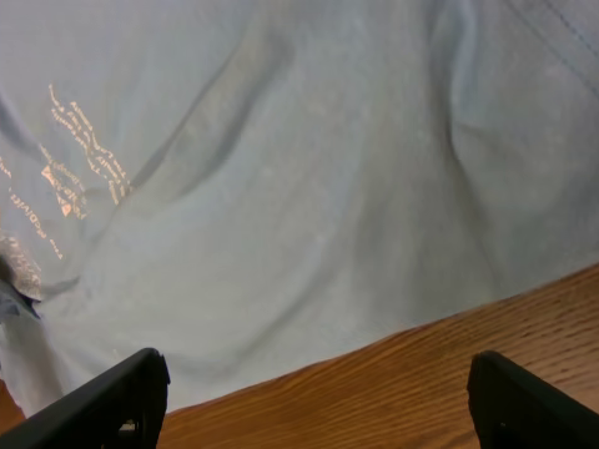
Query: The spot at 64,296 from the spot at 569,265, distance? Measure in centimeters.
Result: 36.2 cm
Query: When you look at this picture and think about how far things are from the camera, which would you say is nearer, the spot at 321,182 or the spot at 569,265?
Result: the spot at 569,265
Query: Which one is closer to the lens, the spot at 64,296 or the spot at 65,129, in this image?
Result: the spot at 65,129
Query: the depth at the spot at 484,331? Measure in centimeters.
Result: 16.1 cm
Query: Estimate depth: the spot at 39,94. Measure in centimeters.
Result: 26.8 cm
